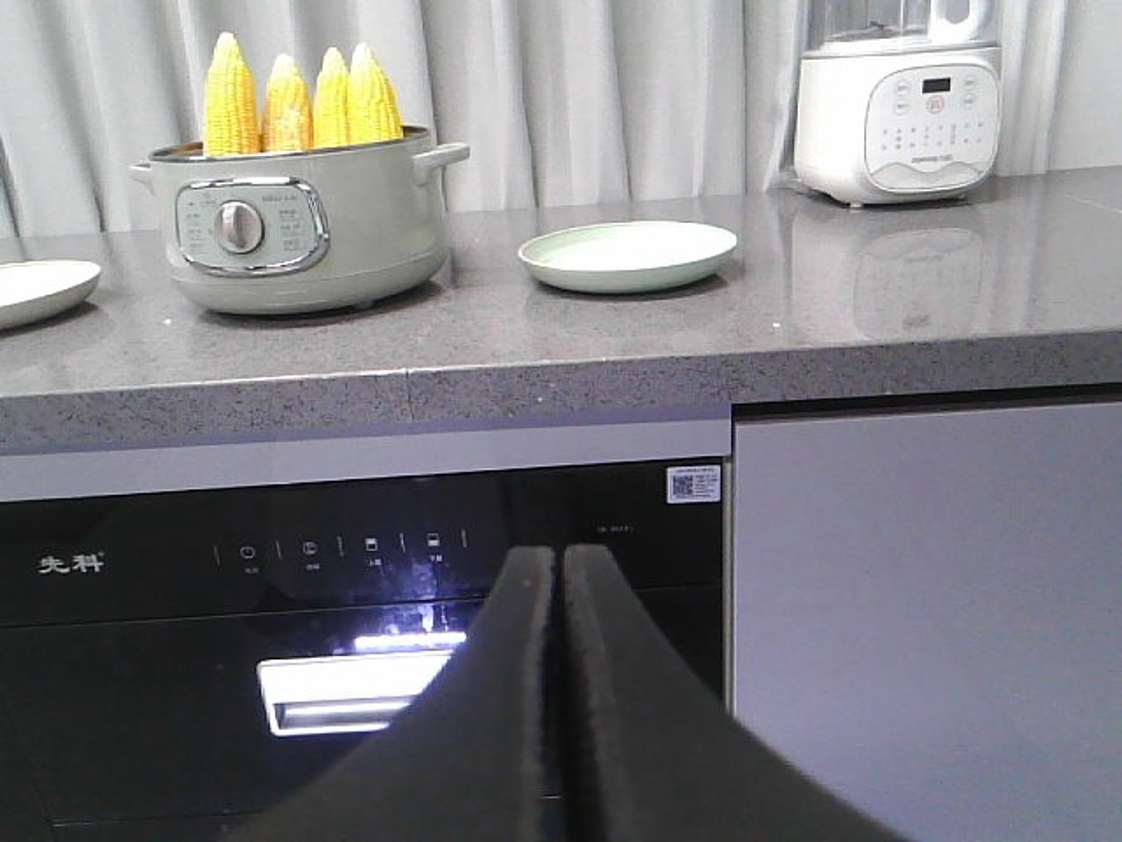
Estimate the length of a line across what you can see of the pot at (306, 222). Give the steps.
Actual span ≈ 23.2 cm
Endpoints: (161, 234), (444, 212)
Apparent span = sqrt((444 - 161)^2 + (234 - 212)^2) = 284 px
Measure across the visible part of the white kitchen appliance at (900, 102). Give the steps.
Actual span ≈ 21.7 cm
Endpoints: (798, 102), (1000, 102)
Apparent span = 1000 - 798 = 202 px
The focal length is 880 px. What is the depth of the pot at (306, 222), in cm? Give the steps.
Depth = focal length * actual span / apparent span = 880 * 23.2 / 284 = 71.9 cm
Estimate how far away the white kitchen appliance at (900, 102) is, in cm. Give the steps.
Depth = focal length * actual span / apparent span = 880 * 21.7 / 202 = 94.5 cm
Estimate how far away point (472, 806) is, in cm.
6.3
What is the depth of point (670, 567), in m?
0.678
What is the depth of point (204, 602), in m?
0.692
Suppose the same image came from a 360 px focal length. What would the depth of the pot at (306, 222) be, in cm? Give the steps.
Depth = focal length * actual span / apparent span = 360 * 23.2 / 284 = 29.4 cm
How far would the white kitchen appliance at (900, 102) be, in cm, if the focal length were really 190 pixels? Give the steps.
Depth = focal length * actual span / apparent span = 190 * 21.7 / 202 = 20.4 cm
